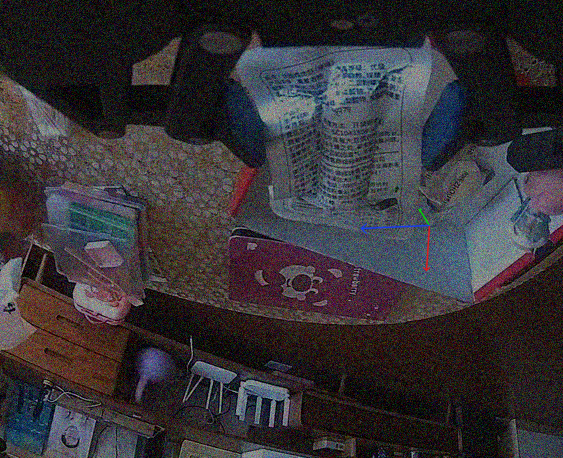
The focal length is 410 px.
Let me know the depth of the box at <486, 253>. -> 16.5 inches
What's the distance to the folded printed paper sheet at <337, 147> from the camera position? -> 5.4 inches
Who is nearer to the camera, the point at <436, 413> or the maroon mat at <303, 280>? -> the maroon mat at <303, 280>
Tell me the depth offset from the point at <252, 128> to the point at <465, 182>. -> 10.4 inches
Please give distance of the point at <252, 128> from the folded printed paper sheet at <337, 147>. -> 1.3 inches
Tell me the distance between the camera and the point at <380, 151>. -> 5.4 inches
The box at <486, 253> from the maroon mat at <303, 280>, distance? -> 10.2 inches
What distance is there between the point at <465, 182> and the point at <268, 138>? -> 12.4 inches
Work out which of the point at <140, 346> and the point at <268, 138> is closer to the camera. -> the point at <268, 138>
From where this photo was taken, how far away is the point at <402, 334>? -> 67.9 inches
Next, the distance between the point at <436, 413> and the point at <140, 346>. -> 74.9 inches
